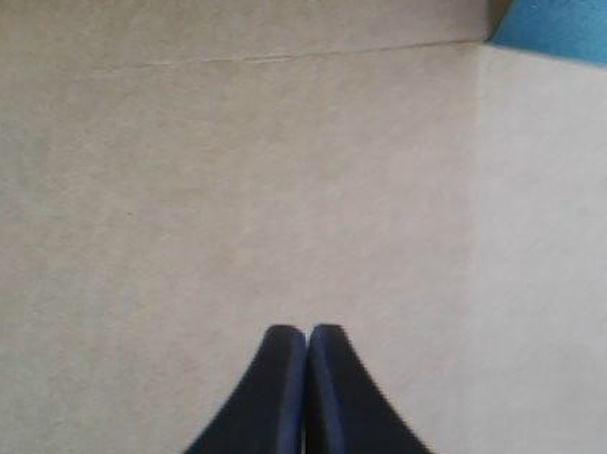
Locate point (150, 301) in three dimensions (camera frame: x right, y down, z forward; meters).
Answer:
(-0.059, 0.029, 0.274)

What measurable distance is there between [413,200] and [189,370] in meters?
0.113

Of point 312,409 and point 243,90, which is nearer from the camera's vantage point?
point 312,409

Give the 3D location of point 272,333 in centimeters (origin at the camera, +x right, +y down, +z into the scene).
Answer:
(-0.5, 1.7, 11.6)

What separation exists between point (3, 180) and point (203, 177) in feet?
0.292

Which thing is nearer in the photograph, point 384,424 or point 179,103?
point 384,424

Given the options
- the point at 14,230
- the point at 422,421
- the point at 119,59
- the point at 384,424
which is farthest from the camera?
the point at 119,59

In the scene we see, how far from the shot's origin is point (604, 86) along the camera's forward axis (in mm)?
322

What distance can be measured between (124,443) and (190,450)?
6.98 inches

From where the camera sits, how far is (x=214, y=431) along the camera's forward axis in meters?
0.086

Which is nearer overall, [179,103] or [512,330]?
[512,330]

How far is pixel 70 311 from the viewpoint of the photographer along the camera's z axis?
0.274 m

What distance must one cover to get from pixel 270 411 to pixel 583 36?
309mm

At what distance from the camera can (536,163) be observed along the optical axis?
0.987 feet

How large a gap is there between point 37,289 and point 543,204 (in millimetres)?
205

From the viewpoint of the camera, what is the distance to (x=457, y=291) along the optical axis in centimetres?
27.0

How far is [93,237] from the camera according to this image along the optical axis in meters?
0.292

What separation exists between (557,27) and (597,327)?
0.160m

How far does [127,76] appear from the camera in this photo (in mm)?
343

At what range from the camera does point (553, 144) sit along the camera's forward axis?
0.305m

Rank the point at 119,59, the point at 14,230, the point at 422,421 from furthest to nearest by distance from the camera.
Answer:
the point at 119,59 → the point at 14,230 → the point at 422,421

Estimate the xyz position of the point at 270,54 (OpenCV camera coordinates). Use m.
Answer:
(-0.016, -0.085, 0.346)

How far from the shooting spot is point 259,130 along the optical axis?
319 millimetres
